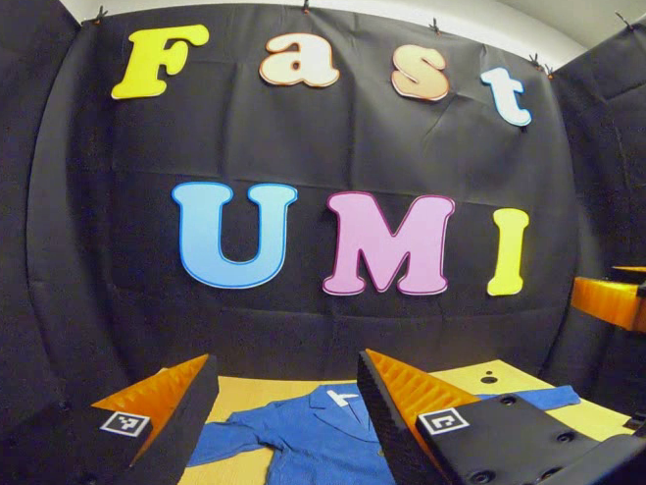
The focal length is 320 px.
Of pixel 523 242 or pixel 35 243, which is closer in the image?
pixel 35 243

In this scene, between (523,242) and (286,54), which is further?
(523,242)

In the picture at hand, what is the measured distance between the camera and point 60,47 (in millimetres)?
557

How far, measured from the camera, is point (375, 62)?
78.9 centimetres

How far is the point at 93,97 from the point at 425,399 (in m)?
1.077

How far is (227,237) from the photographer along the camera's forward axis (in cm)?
79.0

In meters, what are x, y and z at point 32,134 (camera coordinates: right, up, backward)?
(-0.842, 0.350, -0.564)

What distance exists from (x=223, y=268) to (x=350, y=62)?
76.3 centimetres

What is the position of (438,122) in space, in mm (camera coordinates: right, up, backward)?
(359, 399, -834)

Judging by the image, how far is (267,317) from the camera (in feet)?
2.741

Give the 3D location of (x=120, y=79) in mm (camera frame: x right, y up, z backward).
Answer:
(-599, 557, -673)

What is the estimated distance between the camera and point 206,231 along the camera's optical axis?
2.554 ft

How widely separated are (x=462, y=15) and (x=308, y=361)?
5.181ft

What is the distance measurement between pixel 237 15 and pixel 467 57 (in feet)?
2.629

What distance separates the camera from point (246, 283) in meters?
0.813

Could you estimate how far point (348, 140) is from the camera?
2.655 feet

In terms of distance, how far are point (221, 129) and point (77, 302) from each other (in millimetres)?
726

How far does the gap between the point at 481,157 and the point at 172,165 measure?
35.71 inches

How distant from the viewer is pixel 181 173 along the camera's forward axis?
2.460 ft

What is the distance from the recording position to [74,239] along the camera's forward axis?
703 millimetres
